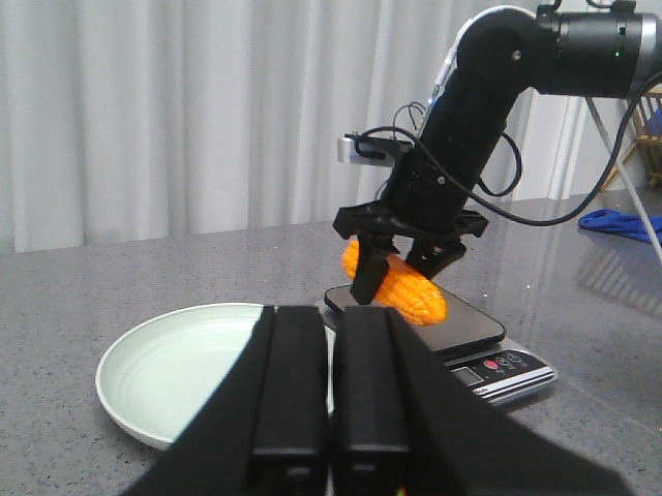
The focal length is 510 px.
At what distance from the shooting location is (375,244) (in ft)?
1.367

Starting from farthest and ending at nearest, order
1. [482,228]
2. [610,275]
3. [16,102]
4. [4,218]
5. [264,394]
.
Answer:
[610,275], [4,218], [16,102], [482,228], [264,394]

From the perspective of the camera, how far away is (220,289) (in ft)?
1.958

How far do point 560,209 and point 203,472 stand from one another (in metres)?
1.154

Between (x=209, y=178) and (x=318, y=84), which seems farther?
(x=318, y=84)

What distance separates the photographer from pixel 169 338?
461mm

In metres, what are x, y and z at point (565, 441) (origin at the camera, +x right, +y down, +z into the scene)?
(0.173, 0.161, 0.379)

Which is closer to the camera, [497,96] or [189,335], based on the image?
[497,96]

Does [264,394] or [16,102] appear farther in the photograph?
[16,102]

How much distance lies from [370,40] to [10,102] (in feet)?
1.780

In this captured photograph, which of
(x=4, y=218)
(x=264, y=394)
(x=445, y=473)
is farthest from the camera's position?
(x=4, y=218)

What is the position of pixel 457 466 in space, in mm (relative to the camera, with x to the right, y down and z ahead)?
(15, 29, 60)

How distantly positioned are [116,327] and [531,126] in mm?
953

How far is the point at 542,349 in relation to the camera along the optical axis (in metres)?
0.509

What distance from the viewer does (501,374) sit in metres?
0.425

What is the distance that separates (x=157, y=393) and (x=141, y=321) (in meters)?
0.131

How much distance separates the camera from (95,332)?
48.8cm

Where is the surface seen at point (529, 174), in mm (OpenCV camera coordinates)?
(448, -116, 1160)

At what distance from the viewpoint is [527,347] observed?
0.509 meters

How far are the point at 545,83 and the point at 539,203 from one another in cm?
84.5

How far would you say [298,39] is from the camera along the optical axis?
792mm

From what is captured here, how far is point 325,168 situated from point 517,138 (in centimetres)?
49.6

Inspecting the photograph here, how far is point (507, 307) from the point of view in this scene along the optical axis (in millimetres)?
602
